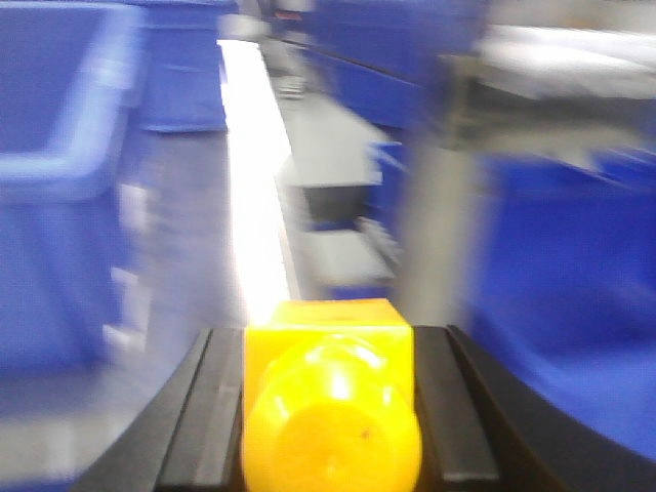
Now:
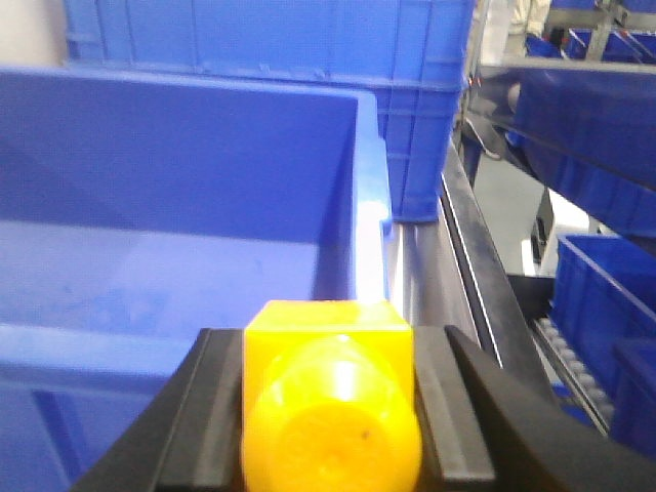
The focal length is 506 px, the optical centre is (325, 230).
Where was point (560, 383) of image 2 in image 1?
[380, 273]
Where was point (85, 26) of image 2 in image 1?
out of view
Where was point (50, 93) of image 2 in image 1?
out of view
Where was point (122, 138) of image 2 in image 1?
out of view
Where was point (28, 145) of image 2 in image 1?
out of view
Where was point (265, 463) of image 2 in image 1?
moved
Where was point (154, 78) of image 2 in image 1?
out of view
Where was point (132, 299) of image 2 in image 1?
out of view
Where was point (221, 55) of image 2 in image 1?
out of view
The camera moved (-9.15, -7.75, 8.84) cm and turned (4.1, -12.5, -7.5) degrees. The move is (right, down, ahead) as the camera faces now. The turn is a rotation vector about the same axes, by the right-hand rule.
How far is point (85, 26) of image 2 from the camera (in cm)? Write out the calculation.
Same point in image 1: out of view, so can't triangulate
Depth ≈ 51.1 cm
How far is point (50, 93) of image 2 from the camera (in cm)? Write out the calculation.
Same point in image 1: out of view, so can't triangulate
Depth ≈ 48.7 cm
